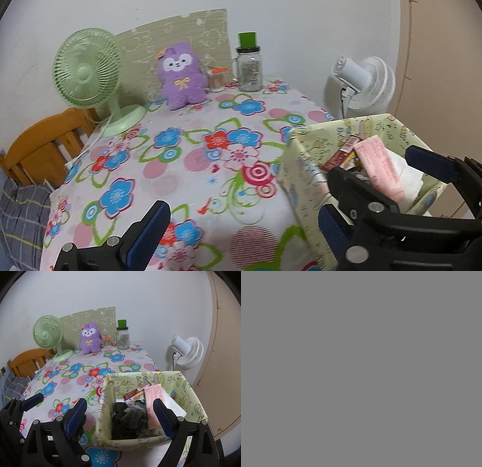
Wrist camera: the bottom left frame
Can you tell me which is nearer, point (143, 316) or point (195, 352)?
point (195, 352)

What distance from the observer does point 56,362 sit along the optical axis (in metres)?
0.514

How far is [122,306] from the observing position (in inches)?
20.56

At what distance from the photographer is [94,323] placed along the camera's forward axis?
22.28 inches

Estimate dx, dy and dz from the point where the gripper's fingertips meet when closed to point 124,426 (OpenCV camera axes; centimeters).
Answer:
(0.9, 6.9, 3.9)

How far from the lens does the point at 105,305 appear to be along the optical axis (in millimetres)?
509

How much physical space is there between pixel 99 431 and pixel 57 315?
2.581 feet

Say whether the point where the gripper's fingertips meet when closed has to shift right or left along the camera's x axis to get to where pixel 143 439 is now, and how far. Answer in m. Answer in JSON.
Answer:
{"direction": "right", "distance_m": 0.030}

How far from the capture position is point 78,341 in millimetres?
642

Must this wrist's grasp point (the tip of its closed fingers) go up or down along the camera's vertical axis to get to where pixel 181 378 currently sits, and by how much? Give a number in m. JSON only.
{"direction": "up", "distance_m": 0.027}

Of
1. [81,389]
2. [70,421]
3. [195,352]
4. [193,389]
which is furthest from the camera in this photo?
[193,389]

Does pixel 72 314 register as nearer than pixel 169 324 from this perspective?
Yes

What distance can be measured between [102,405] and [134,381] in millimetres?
100

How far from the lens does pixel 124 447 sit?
0.303 ft

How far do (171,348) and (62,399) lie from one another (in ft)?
2.918

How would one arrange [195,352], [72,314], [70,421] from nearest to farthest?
[70,421] < [195,352] < [72,314]

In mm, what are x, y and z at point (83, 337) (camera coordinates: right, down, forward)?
(-238, -236, 534)

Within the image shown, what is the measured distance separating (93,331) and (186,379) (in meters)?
1.195

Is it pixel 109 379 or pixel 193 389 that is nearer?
pixel 109 379

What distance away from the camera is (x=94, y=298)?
0.463 m

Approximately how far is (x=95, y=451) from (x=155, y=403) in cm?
18.0

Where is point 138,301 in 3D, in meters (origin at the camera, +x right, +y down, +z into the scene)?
(0.128, -0.518, 0.501)

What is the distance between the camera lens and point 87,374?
0.389 m

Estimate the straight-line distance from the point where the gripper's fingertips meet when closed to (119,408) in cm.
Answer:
8.9

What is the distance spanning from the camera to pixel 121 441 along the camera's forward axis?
0.100 meters

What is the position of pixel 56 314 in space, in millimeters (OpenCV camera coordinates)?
(-482, -454, 475)

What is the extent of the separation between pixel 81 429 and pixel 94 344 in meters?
0.531
